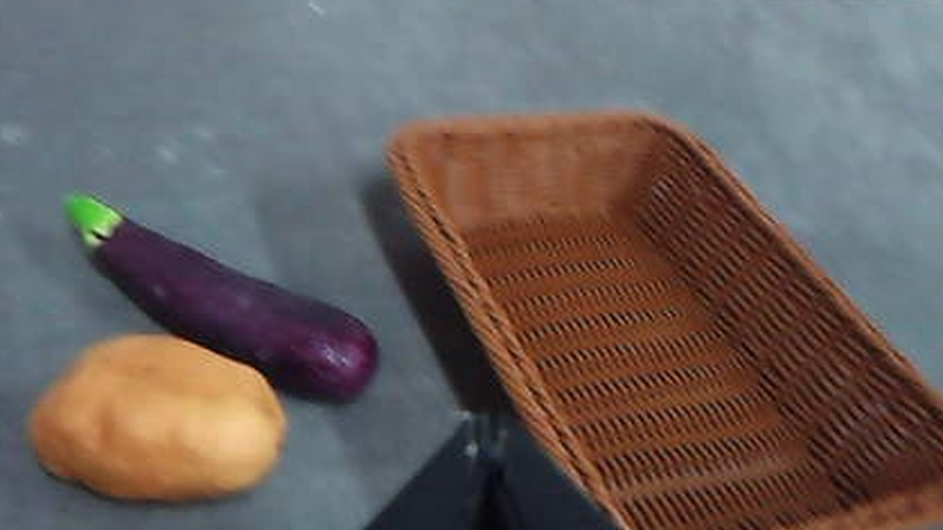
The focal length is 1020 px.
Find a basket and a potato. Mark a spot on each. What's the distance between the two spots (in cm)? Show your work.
Basket: pixel (668, 341), depth ≈ 53.9 cm
Potato: pixel (152, 416), depth ≈ 37.2 cm
Difference across the image ≈ 21.7 cm
Depth difference = 53.9 - 37.2 = 16.7 cm
Straight-line distance = √(difference across the image² + depth difference²) = √(21.7² + 16.7²) = 27.4 cm
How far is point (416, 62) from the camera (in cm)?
73.4
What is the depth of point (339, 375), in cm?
44.6
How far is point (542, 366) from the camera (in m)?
0.503
